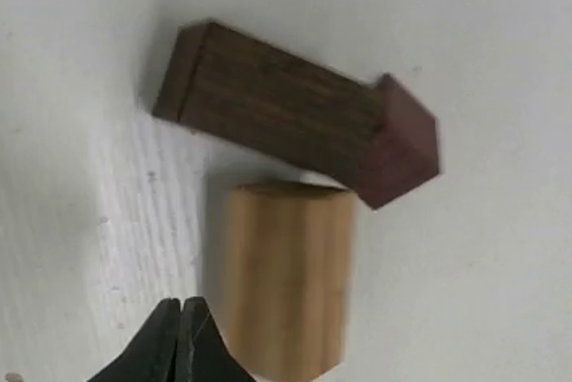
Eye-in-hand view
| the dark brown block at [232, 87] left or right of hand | Right |
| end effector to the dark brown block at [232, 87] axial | 64 mm |
